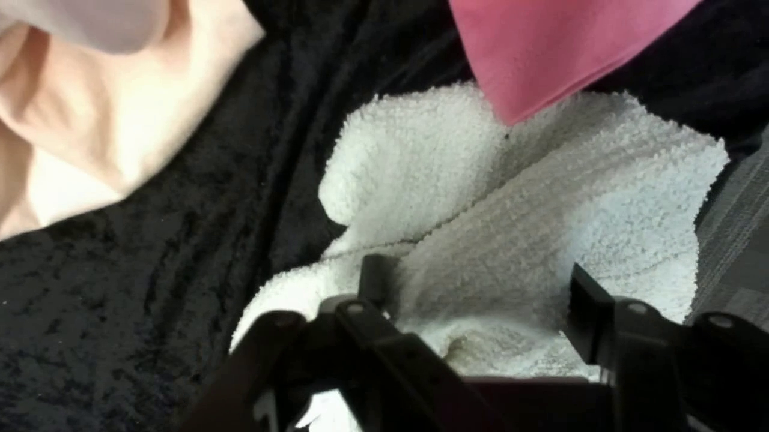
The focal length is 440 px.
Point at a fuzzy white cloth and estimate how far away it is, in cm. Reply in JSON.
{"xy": [497, 203], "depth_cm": 15.4}
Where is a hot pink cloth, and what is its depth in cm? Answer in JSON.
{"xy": [545, 45], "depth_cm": 14.2}
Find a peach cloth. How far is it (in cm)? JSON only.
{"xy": [103, 111], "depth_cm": 15.9}
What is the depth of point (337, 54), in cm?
16.3
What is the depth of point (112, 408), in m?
0.272
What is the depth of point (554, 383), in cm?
9.6
